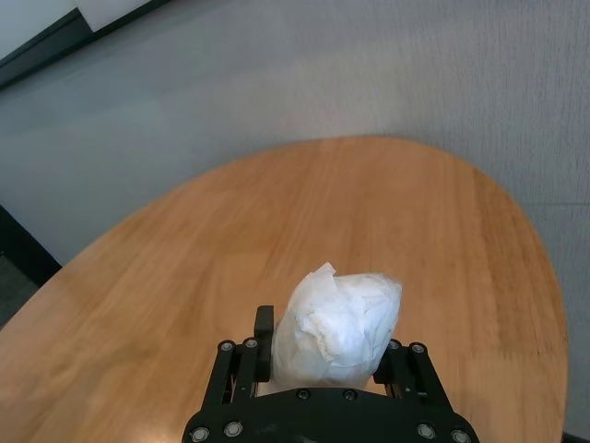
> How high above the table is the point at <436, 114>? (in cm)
approx. 1.7 cm
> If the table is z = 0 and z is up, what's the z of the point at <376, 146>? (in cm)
approx. 0.0 cm
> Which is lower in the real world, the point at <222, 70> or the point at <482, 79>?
the point at <482, 79>
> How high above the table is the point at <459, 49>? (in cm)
approx. 8.7 cm
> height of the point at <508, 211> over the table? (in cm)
approx. 0.0 cm
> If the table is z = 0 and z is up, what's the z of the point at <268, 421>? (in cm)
approx. 12.0 cm
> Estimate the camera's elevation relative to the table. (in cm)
approx. 21.8 cm
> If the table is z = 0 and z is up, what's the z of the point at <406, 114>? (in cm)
approx. 2.2 cm
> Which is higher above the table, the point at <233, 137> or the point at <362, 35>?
the point at <362, 35>
